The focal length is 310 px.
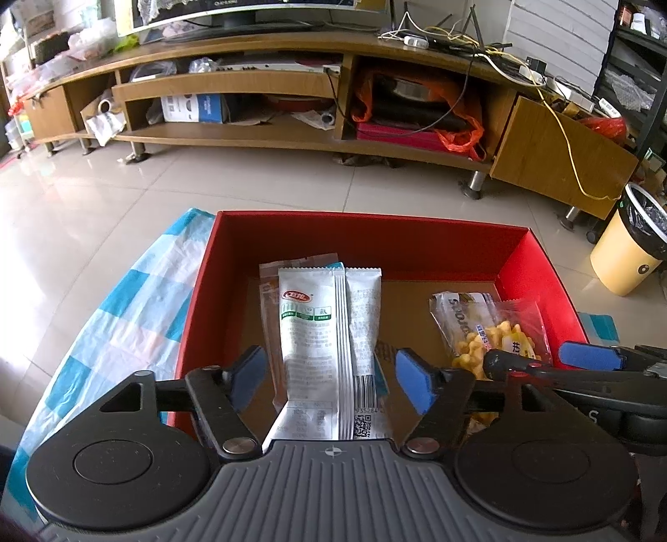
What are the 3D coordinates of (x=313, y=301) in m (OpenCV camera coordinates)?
(-0.012, 0.013, 0.199)

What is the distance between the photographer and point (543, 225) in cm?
80.6

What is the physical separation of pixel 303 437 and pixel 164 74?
92.5 cm

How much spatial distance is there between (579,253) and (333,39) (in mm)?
919

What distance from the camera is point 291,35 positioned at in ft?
1.939

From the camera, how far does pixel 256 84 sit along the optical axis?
0.603 metres

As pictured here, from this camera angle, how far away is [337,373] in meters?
0.154

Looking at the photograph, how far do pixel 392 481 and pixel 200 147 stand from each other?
1091mm

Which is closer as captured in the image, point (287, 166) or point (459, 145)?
point (459, 145)

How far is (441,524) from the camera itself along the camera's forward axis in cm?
3.8

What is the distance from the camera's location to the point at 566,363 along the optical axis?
178 mm

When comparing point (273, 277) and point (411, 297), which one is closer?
point (273, 277)

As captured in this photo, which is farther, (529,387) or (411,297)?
(411,297)

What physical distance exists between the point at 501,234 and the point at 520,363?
0.504 feet

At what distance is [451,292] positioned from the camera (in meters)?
0.279

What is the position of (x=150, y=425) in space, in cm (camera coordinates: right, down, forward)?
(-4.4, 3.5, 6.1)

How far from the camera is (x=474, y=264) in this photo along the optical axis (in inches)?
11.04

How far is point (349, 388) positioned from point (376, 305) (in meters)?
0.066

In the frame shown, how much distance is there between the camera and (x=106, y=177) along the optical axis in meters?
0.828

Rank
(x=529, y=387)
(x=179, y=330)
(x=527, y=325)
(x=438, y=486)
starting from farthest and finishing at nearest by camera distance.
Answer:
(x=179, y=330) → (x=527, y=325) → (x=529, y=387) → (x=438, y=486)

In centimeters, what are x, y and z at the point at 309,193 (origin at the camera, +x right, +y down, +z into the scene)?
(-6.0, -22.9, 78.6)

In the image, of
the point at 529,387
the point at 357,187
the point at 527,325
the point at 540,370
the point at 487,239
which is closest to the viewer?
the point at 529,387

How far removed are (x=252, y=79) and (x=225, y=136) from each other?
0.201 metres
